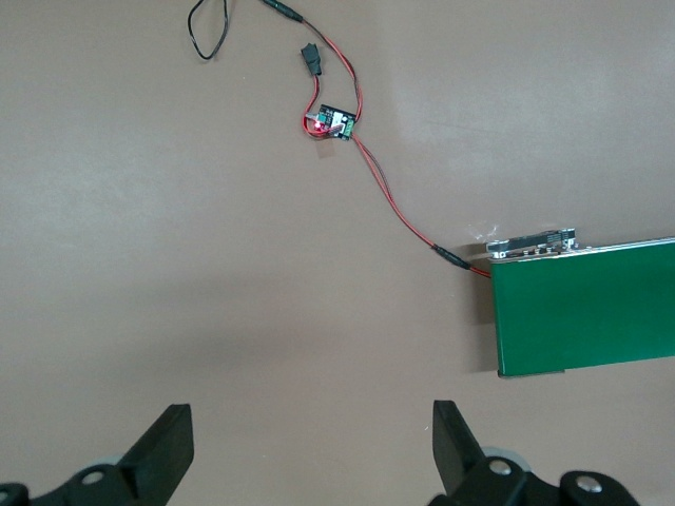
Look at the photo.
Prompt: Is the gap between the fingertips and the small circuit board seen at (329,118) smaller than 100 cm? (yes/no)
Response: Yes

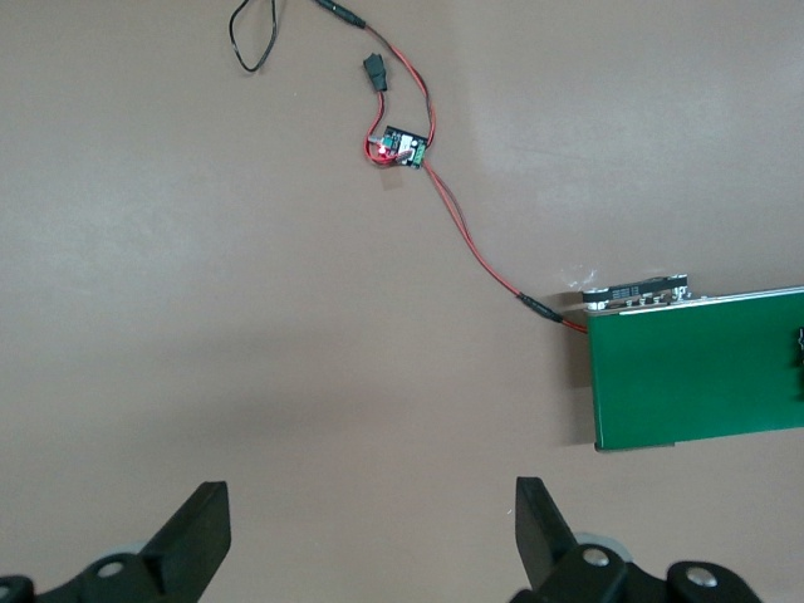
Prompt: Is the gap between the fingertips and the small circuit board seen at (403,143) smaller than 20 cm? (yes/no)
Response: No

